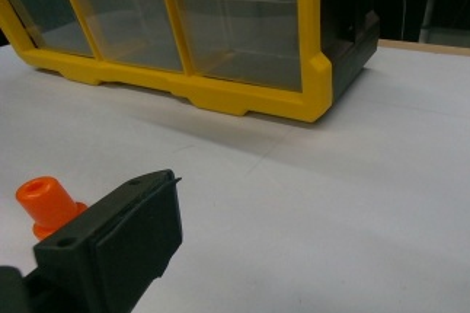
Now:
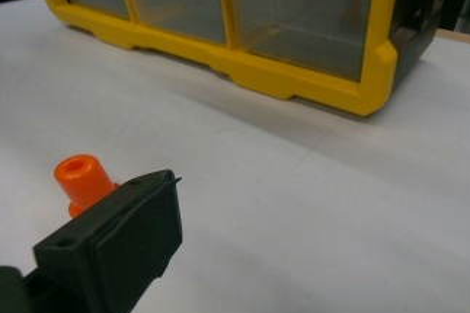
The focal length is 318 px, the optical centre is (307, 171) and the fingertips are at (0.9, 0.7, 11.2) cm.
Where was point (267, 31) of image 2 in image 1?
[222, 56]
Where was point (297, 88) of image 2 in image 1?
[250, 103]
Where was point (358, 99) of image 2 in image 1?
[304, 107]
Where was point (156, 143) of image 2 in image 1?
[119, 165]
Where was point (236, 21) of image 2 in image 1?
[189, 49]
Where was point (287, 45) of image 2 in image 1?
[241, 67]
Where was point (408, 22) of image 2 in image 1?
[344, 35]
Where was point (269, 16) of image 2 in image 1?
[224, 43]
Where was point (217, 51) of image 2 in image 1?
[176, 78]
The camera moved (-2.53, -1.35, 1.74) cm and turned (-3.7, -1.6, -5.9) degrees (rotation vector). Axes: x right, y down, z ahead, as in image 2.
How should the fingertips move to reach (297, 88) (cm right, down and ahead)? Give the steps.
Match in image 1: (250, 103)
Lens distortion: small
With the camera's turn undone = (250, 103) rotated by (3.7, 1.6, 5.9) degrees = (267, 76)
Disparity in x = 267 - 297 = -30 px
Pixels from centre = 267 - 307 = -40 px
Depth = (focal length * move right - pixels from centre * move ahead) / disparity = (318 * (-2.53) - (-40) * 1.74) / (-30) = (-804.54 - (-69.6)) / (-30) = -734.94 / (-30) = 24.5 cm
Right of the camera = (x - centre x) * depth / focal length = (297 - 307) * 24.5 / 318 = -0.8 cm
Down from the camera = (y - centre y) * depth / focal length = (88 - 171) * 24.5 / 318 = -6.4 cm
From the fingertips = (right, down, depth) - fingertips = (-0.8, -6.4, 24.5) - (0.9, 0.7, 11.2) = (-1.7, -7.1, 13.3) cm
Between the fingers? no
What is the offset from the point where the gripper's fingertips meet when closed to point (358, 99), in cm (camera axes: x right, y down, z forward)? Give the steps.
Match in image 1: (304, 107)
Lens distortion: small
With the camera's turn undone = (304, 107) rotated by (3.7, 1.6, 5.9) degrees = (321, 86)
Disparity in x = 321 - 358 = -37 px
Pixels from centre = 321 - 307 = 14 px
Depth = (focal length * move right - pixels from centre * move ahead) / disparity = (318 * (-2.53) - 14 * 1.74) / (-37) = (-804.54 - 24.36) / (-37) = -828.9 / (-37) = 22.4 cm
Right of the camera = (x - centre x) * depth / focal length = (358 - 307) * 22.4 / 318 = 3.6 cm
Down from the camera = (y - centre y) * depth / focal length = (99 - 171) * 22.4 / 318 = -5.1 cm
From the fingertips = (right, down, depth) - fingertips = (3.6, -5.1, 22.4) - (0.9, 0.7, 11.2) = (2.7, -5.8, 11.2) cm
Between the fingers? no
